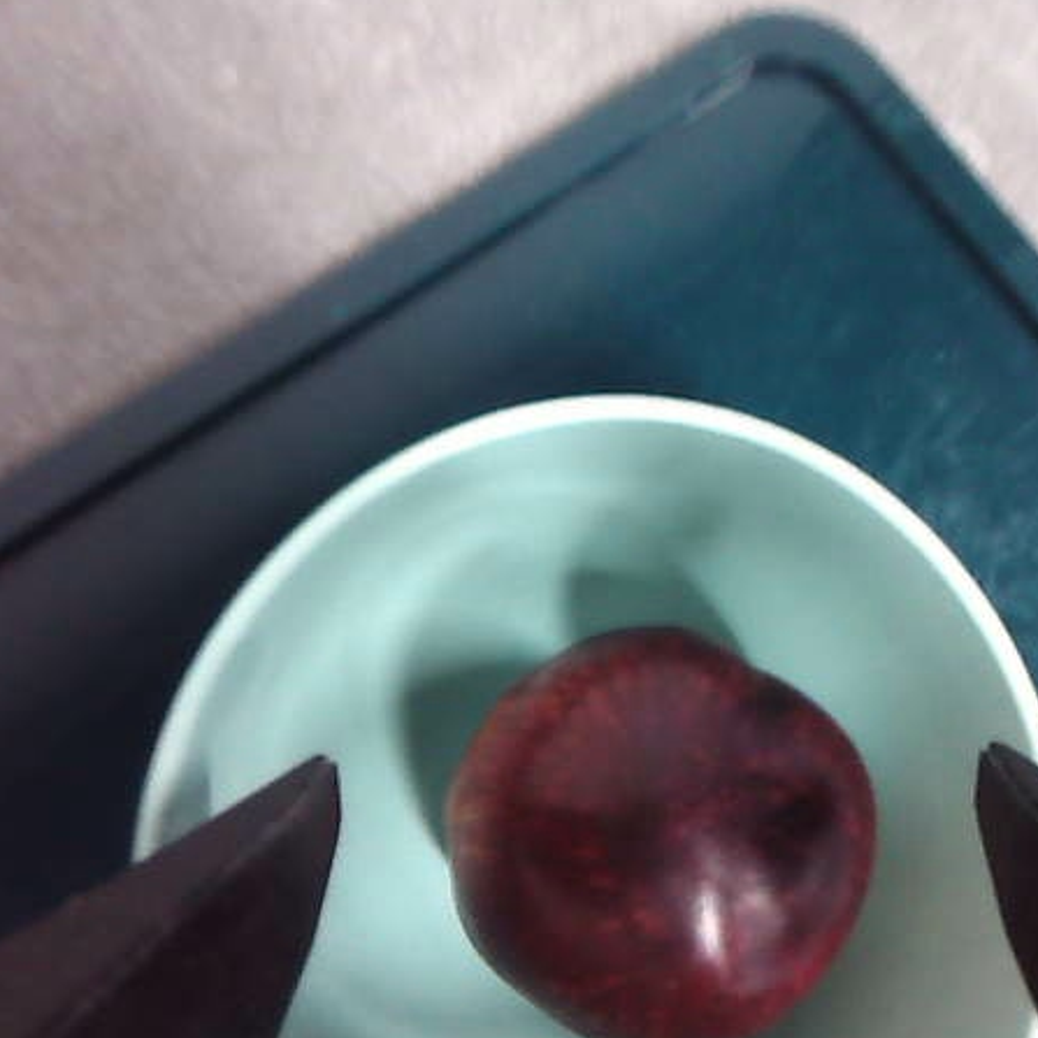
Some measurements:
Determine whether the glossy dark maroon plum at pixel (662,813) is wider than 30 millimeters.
Yes
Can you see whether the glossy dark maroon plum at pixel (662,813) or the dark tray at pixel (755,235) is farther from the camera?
The dark tray is the farther one.
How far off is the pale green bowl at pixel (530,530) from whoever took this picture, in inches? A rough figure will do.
It's about 7 inches away.
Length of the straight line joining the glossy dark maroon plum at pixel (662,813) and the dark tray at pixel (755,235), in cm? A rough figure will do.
Somewhere around 14 centimeters.
